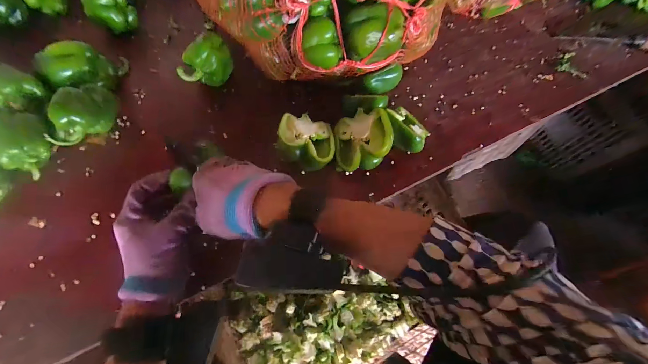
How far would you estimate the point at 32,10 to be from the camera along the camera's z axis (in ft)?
1.80

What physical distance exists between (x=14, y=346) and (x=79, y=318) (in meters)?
0.05

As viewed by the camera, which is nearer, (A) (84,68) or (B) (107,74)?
(A) (84,68)

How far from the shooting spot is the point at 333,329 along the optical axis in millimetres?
594

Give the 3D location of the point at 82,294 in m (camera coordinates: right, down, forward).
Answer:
(-0.270, 0.126, 0.306)

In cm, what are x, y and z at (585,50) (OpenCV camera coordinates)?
(58.3, -29.3, 61.0)

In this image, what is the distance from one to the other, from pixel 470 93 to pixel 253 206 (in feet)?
1.47

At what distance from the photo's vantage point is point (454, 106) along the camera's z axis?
0.47 metres

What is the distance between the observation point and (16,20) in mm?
521

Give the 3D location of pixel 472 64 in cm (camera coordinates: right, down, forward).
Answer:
(28.5, -22.7, 52.7)

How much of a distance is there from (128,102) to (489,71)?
637mm

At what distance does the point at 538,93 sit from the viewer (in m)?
0.49

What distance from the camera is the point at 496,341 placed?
17.5cm

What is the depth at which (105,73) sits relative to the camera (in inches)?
17.55

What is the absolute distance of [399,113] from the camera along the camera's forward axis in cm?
40.0

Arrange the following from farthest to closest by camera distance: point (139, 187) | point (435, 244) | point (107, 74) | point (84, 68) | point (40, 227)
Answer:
point (107, 74)
point (84, 68)
point (40, 227)
point (139, 187)
point (435, 244)

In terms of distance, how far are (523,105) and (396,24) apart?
27.8 centimetres

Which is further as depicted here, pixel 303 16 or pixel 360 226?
pixel 303 16

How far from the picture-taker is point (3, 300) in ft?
0.96

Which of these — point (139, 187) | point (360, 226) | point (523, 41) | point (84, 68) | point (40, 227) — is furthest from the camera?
point (523, 41)

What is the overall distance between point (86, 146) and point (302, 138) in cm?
31.3

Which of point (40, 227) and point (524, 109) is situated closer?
point (40, 227)

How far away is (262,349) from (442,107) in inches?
24.17
